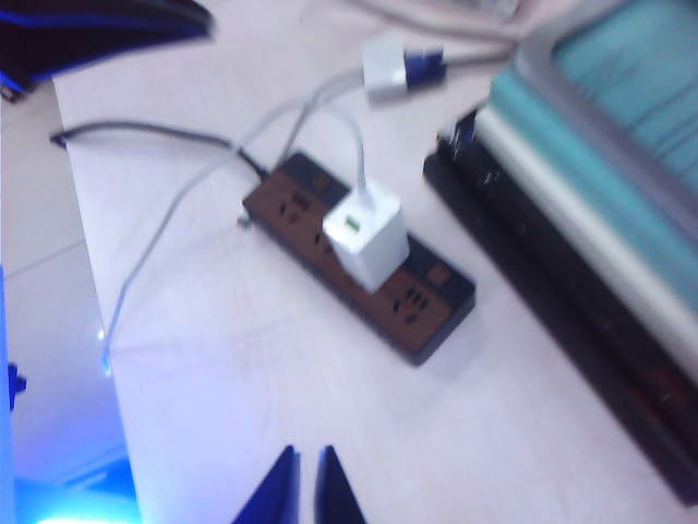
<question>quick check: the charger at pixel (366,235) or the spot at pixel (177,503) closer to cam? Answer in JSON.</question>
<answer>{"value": "charger at pixel (366,235)"}</answer>
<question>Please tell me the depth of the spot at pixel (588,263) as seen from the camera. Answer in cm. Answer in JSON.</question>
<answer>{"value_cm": 32.2}</answer>
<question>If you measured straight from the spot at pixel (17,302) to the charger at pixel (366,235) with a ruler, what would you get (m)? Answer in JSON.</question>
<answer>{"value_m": 1.543}</answer>
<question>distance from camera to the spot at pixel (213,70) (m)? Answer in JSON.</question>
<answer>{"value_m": 0.530}</answer>
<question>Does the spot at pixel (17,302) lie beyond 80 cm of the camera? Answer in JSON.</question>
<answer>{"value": true}</answer>
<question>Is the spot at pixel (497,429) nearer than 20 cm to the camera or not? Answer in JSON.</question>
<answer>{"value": false}</answer>
